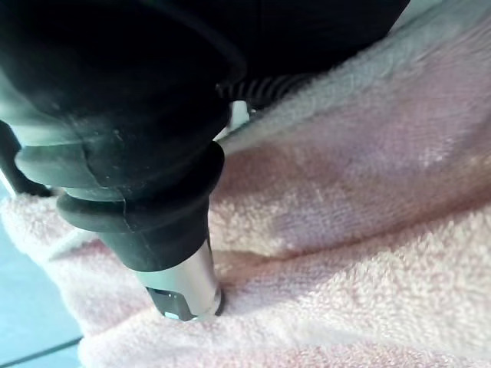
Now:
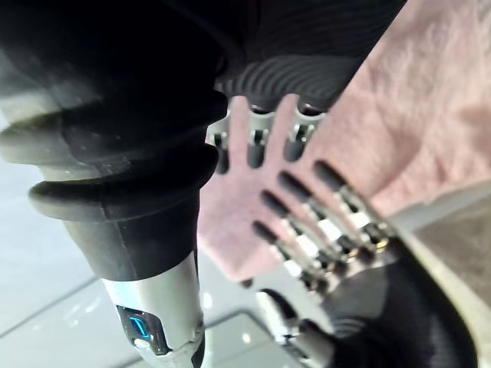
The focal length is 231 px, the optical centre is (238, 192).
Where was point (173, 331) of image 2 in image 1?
on the gripper
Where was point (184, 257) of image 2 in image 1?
on the gripper
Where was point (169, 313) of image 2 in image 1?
on the gripper
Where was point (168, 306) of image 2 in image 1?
on the gripper
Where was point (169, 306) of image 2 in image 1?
on the gripper
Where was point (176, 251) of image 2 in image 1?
on the gripper
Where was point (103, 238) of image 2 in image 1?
on the gripper
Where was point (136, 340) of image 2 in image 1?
on the gripper
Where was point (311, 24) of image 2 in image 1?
on the gripper
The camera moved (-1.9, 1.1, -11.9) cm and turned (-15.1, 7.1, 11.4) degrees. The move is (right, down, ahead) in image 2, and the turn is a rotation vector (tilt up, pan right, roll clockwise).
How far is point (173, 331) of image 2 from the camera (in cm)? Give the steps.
Match in image 1: it moves with the camera, so can't triangulate
Depth ≈ 8.8 cm
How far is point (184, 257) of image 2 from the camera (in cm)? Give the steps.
Match in image 1: it moves with the camera, so can't triangulate
Depth ≈ 7.8 cm
